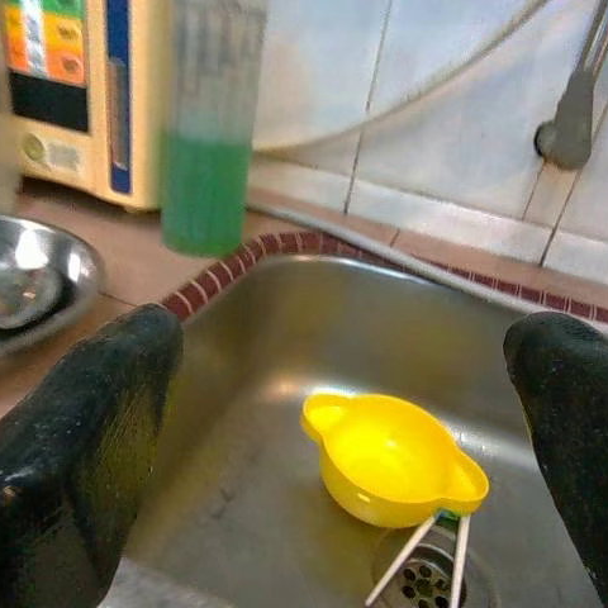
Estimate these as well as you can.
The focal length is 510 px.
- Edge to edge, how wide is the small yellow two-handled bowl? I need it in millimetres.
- 114 mm.
